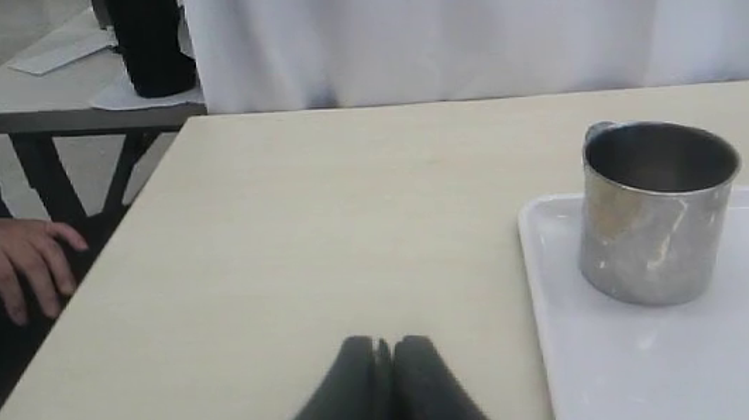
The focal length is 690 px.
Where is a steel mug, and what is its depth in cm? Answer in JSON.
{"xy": [658, 176], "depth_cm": 44.7}
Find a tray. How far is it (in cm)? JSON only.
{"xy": [701, 409], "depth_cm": 35.4}
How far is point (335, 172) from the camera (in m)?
0.611
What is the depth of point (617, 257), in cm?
41.2
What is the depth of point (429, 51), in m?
0.687
